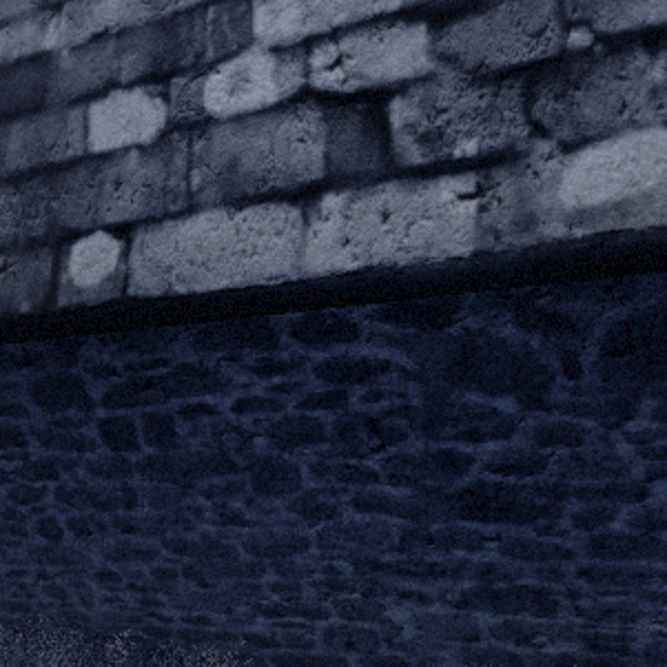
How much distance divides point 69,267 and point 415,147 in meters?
1.40

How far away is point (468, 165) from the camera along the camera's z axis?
2.58 m

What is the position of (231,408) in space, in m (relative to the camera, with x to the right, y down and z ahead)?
(-0.48, 0.35, 3.20)

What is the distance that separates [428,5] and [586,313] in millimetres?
1211

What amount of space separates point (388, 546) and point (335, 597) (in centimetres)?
53

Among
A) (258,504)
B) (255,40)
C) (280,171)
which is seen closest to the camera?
(280,171)

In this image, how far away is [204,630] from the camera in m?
4.16

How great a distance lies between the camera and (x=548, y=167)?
2.51m

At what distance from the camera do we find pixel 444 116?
2654 millimetres

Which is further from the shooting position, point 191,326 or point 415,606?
point 415,606

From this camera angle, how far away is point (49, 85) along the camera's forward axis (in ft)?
10.3

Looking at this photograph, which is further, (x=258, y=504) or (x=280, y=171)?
(x=258, y=504)

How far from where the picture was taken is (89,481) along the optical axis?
142 inches

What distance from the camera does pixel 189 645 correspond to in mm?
4275

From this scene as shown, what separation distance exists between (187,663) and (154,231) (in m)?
2.84

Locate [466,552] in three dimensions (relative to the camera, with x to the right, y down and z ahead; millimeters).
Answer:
(604, 1063, 3459)

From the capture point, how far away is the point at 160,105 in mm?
2959

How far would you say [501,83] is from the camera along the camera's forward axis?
8.67ft

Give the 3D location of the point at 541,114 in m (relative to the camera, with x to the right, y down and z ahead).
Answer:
(0.62, -0.67, 2.57)

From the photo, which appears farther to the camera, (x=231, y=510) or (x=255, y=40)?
(x=231, y=510)

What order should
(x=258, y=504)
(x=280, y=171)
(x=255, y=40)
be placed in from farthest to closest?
(x=258, y=504) → (x=255, y=40) → (x=280, y=171)

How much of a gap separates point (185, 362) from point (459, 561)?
164 cm

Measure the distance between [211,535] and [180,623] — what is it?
0.93 meters
